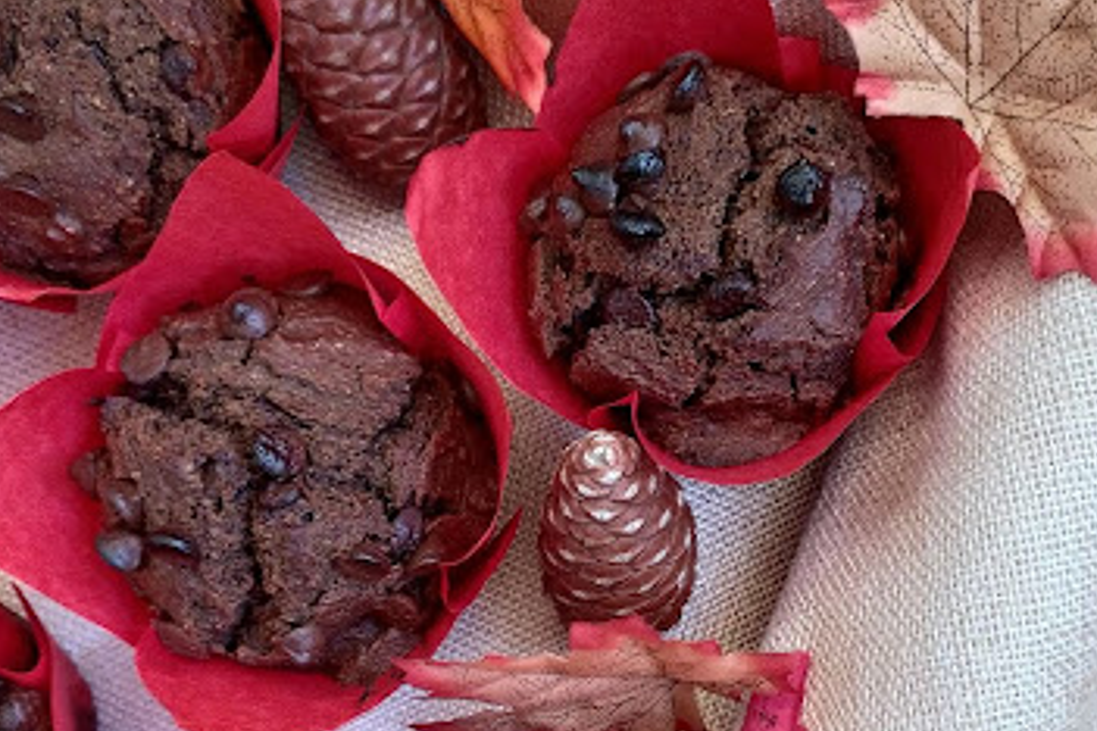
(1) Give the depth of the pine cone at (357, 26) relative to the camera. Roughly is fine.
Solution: 0.43 metres.
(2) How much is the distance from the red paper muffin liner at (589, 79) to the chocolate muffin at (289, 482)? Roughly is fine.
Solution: 0.09 metres.
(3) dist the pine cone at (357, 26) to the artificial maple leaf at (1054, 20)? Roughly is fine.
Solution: 0.12 metres.
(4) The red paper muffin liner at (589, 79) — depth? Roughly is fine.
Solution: 0.44 metres.
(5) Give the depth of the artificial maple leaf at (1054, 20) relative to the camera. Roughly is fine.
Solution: 0.42 metres.
